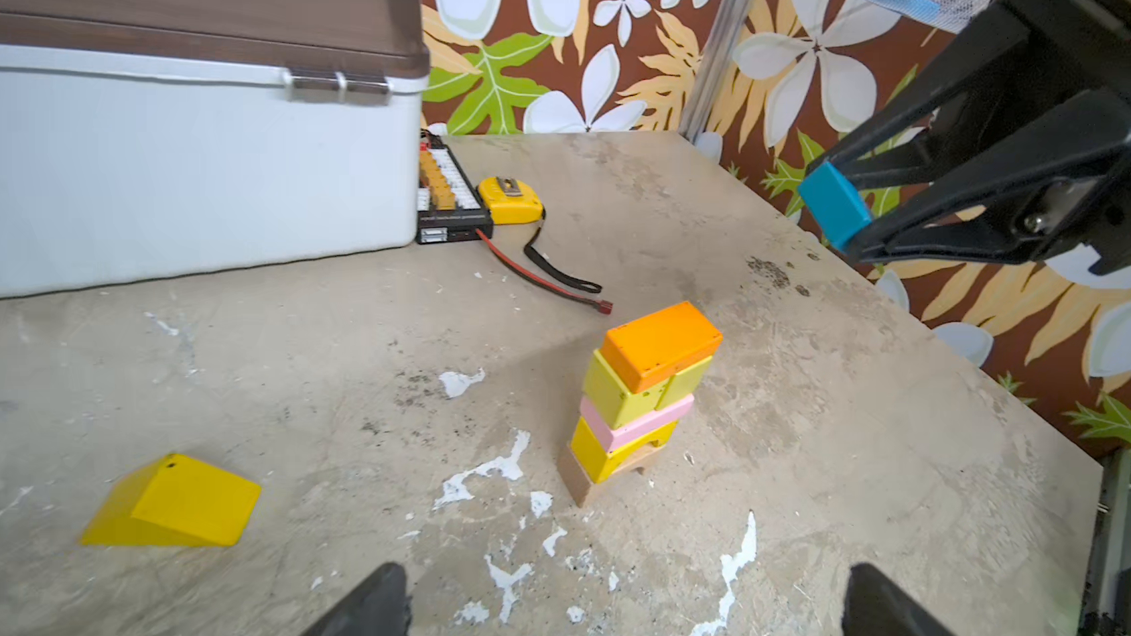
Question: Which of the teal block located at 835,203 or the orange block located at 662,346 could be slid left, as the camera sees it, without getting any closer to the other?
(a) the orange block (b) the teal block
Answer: (a)

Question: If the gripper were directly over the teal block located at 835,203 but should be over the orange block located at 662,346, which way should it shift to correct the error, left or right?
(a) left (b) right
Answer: (a)

